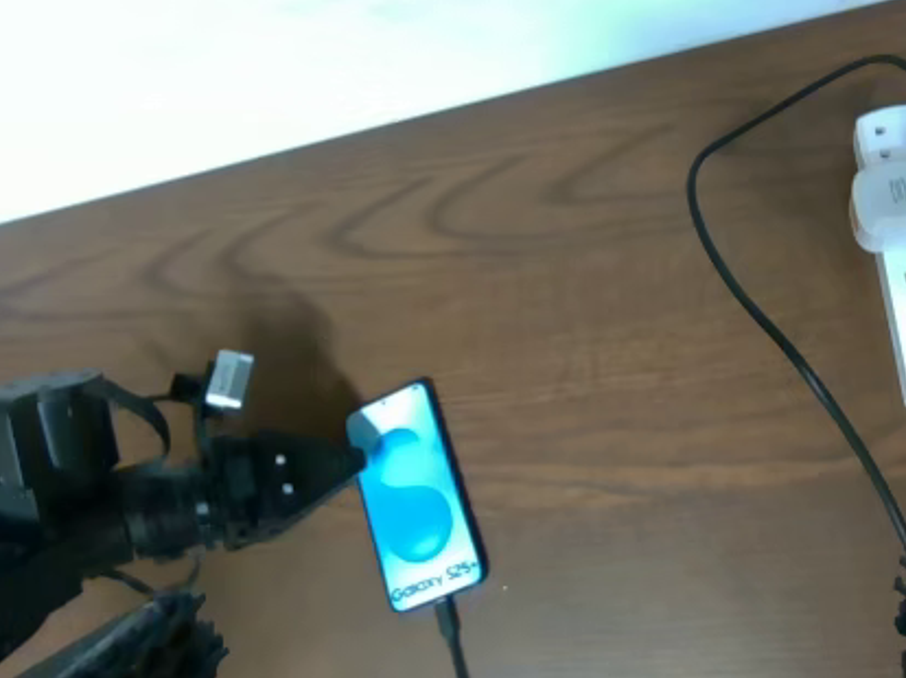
To fit around the phone, the fingers should spread 3.0 inches.
The camera's distance to the phone comes out to 20.0 inches.
The real-world length of the phone comes to approximately 6.2 inches.
